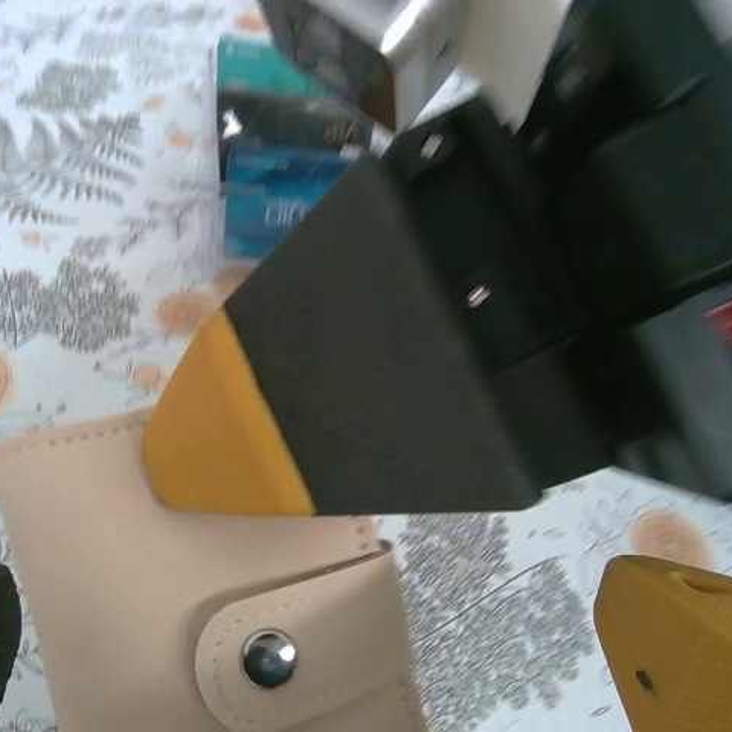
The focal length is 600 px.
Current distance from fingertips to the tan card holder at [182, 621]?
Answer: 3.0 cm
Would the jaws have to travel up or down in the wrist-cam image to be aimed directly at the silver snap at [270, 648]?
Answer: Down
How much do the fingers need to go left or right to get in line with the silver snap at [270, 648]?
Answer: Left by 0.6 cm
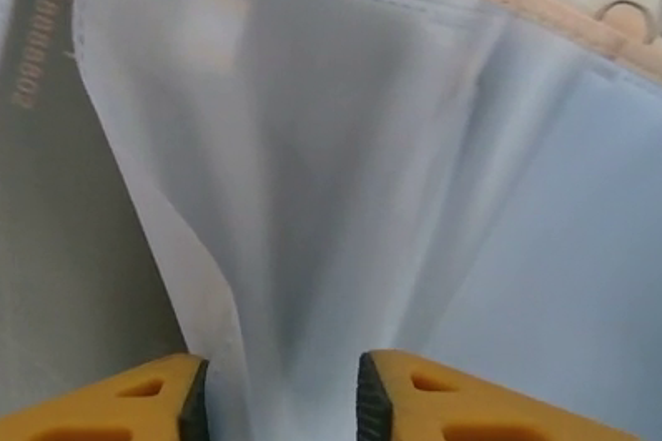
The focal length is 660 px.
Current distance from fingertips to the grey credit card marked VIP?
Answer: 4.3 cm
